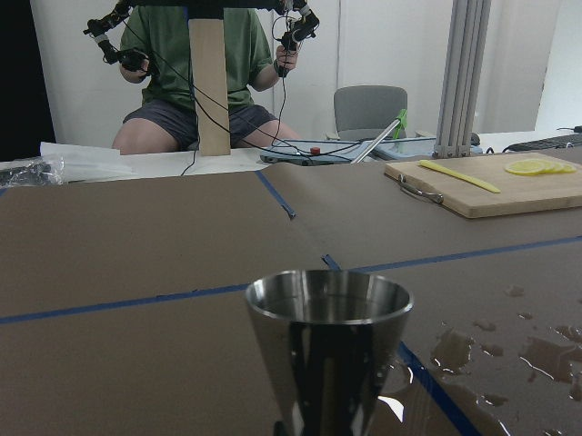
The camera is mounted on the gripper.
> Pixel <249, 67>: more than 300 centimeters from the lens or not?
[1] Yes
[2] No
2
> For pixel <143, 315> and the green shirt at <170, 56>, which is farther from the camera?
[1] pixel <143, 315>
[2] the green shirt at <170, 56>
2
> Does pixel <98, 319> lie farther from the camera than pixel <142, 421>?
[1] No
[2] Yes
2
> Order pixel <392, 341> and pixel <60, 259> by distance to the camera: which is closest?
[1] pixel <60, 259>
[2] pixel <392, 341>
2
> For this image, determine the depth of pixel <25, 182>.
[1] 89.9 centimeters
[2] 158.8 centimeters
1
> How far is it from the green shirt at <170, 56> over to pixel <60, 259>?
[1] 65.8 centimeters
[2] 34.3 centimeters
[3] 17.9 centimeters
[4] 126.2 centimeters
4
